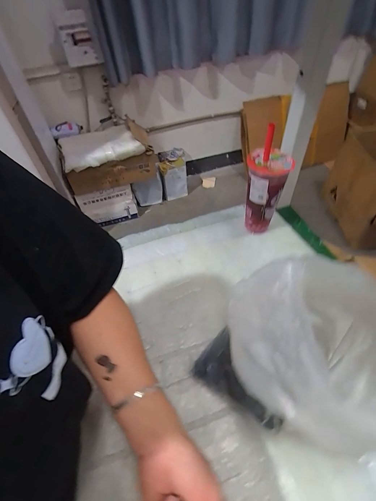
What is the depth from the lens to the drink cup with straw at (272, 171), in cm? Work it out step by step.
Edge pixels: (272, 123), (253, 233)
Actual size across the view ~ 23.9 cm
Apparent size = sqrt((272 - 253)**2 + (233 - 123)**2) = 112 px
Focal length ~ 270 px
Depth = focal length * actual size / apparent size = 270 * 23.9 / 112 = 57.6 cm
